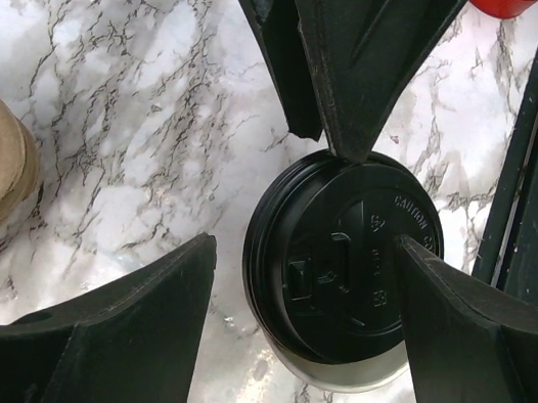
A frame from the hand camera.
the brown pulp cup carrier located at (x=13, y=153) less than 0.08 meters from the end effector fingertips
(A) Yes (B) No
B
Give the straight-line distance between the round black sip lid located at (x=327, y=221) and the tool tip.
1.4 centimeters
